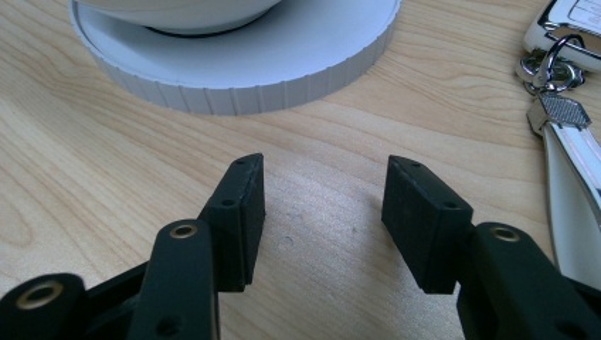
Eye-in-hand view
Tell me the distance from the viewpoint to the spot at pixel (577, 54). Give it in meters. Tell me briefly.
Its depth is about 0.131 metres.
What distance is the spot at pixel (112, 301) from the camera at, in meters? Tell me briefly.
Estimated at 0.060 metres.
For this image, determine the depth of the spot at pixel (54, 114). Give it in meters. Tell me briefly.
Around 0.132 metres.
What's the depth of the spot at pixel (501, 63) in this frame, in meters? Tell me briefly.
I'd say 0.149 metres.
does the spot at pixel (176, 146) sit further than 0.07 metres away from the lens
yes
